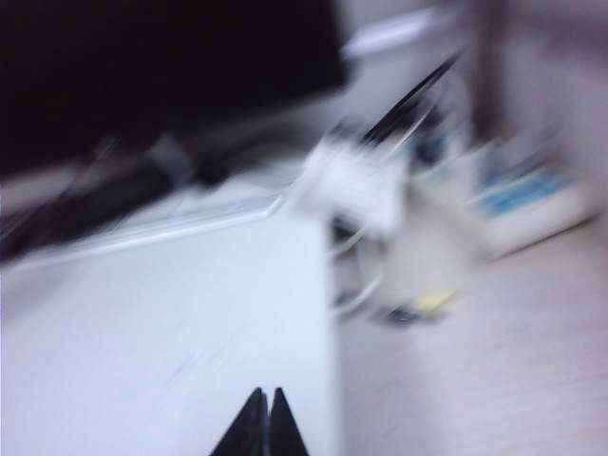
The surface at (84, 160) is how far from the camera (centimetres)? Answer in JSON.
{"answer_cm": 48}
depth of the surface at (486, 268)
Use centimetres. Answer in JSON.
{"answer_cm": 38}
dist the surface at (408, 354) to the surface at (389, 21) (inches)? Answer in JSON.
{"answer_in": 19}
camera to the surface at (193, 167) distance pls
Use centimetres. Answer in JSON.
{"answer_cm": 56}
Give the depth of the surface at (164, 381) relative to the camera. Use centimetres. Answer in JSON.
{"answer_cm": 27}
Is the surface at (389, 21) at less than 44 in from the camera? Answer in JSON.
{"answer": true}
